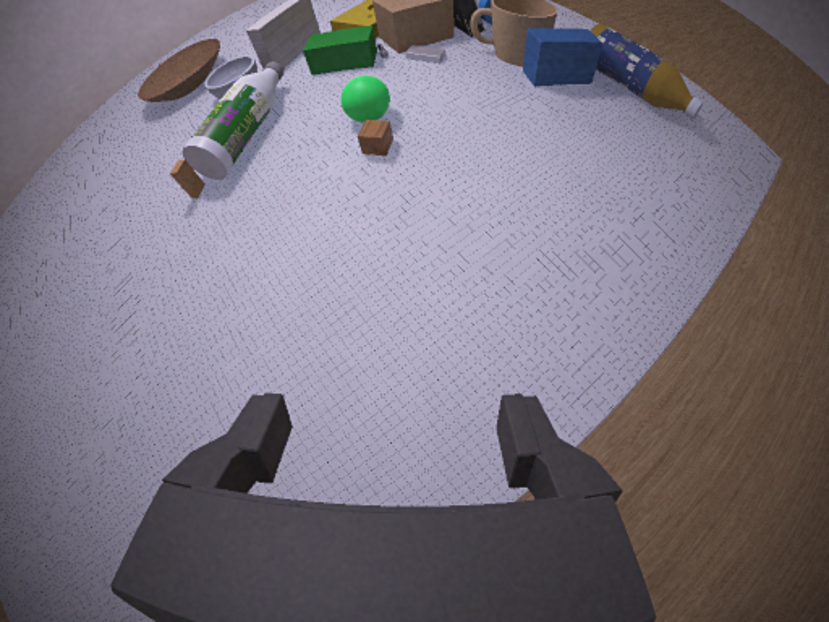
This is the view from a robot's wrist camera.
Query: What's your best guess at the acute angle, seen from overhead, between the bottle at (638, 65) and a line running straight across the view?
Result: 50°
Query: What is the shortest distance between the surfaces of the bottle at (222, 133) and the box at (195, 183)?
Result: 0.3 in
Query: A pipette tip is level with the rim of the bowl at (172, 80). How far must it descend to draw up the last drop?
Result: 1.6 in
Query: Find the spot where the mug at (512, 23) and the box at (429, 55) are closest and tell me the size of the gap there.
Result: 1.8 in
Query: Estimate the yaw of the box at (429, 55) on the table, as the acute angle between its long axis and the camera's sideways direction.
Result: 24°
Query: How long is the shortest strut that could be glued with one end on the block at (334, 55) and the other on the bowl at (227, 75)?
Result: 3.2 in
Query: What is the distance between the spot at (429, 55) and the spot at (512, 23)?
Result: 4.9 in
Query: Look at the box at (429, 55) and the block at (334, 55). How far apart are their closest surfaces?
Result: 1.8 in
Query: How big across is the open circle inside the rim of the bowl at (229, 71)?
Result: 3.0 in
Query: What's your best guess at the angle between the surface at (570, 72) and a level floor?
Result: 90°
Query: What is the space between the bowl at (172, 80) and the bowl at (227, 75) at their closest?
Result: 1.7 in
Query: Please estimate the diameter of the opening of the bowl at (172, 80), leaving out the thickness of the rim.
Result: 7.0 in
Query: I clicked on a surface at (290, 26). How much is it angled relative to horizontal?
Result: 90°
